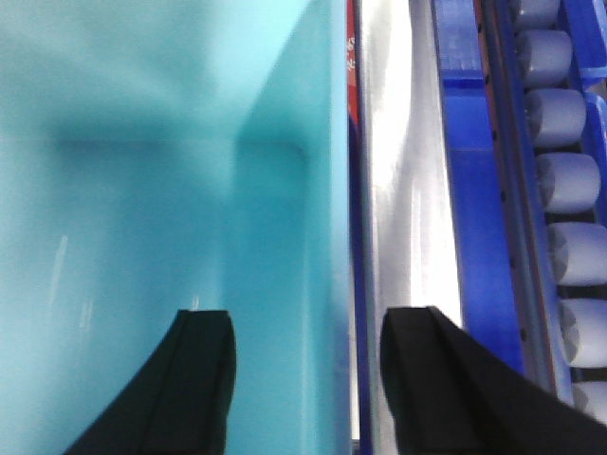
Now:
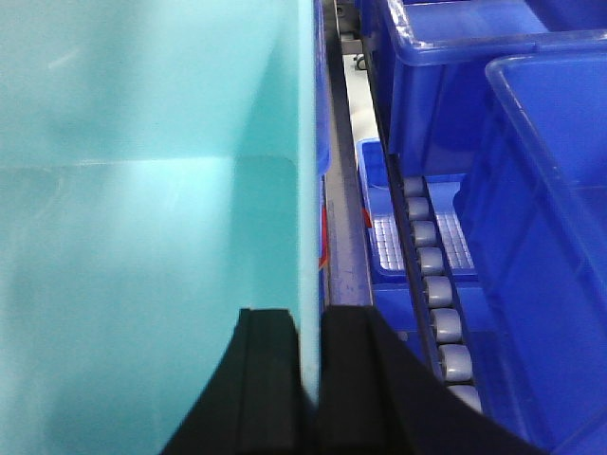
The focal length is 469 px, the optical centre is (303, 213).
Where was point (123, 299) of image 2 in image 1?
out of view
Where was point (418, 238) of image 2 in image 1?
[529, 12]
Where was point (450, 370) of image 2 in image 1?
[578, 274]
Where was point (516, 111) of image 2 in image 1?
out of view
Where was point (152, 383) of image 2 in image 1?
out of view
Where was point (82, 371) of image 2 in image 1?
out of view
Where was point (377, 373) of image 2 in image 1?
on the gripper
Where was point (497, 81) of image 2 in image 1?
out of view
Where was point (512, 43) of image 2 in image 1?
out of view
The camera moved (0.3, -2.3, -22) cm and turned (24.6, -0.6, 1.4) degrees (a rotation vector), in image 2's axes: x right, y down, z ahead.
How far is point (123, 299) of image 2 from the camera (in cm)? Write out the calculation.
In image 1: out of view, so can't triangulate
Depth: about 21.6 cm
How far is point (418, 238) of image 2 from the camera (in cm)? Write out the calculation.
In image 1: (529, 12)
Lens distortion: small
With the camera's turn undone = (529, 12) rotated by (-24.6, 0.6, -1.4) degrees = (514, 219)
Parallax in x = 514 - 418 = 96 px
Pixels from centre = 514 - 303 = 211 px
Depth = (focal length * move right - pixels from centre * move ahead) / parallax = (469 * 0.3 - 211 * (-22)) / 96 = (140.7 - (-4642)) / 96 = 4782.7 / 96 = 49.8 cm
